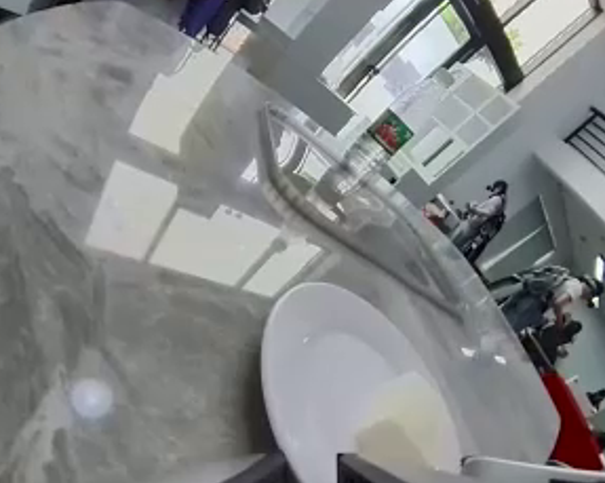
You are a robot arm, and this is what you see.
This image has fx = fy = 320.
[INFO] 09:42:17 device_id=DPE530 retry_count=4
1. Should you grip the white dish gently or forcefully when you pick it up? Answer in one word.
Gently
2. distance pixel (34, 188) and the plate at (325, 376)
I need it in feet. Return JSON.
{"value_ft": 0.5}
3. what is distance of pixel (66, 36) to the camera
I need it in feet. Return JSON.
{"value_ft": 0.7}
4. Looking at this photo, what's the depth of the plate at (325, 376)? I need it in feet. Return JSON.
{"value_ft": 0.4}
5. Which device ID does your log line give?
The device ID in the log line is DPE530.
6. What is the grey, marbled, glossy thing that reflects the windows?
A tabletop
7. Given 7ft, is pixel (454, 22) nearer the camera than that? Return JSON.
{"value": false}
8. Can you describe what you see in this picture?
I see a tilted view of a shiny grey marbled table with a white dish holding something pale yellow, a clear tray-like object behind it, and people and bright windows in the background.
